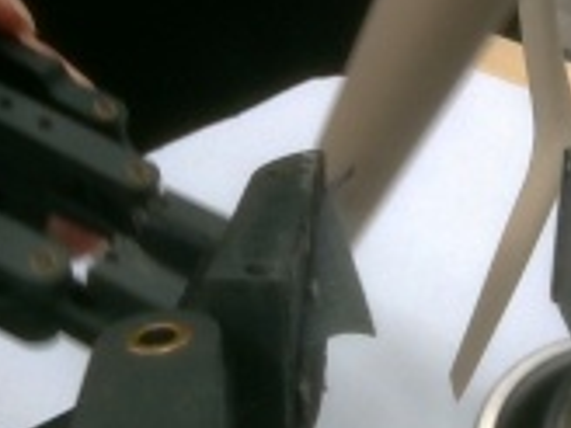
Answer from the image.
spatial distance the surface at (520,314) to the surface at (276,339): 345 millimetres
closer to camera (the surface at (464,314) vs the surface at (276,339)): the surface at (276,339)
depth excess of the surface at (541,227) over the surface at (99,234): 43 millimetres
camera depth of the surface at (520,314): 389 millimetres
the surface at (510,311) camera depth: 391 millimetres
